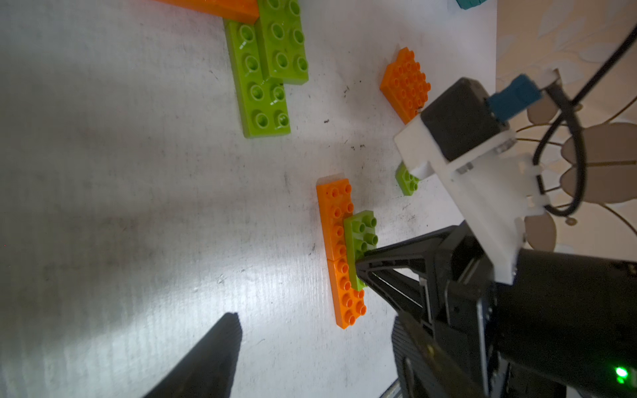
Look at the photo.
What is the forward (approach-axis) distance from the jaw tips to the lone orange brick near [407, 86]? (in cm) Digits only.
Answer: 21.9
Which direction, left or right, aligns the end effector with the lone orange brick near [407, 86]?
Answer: right
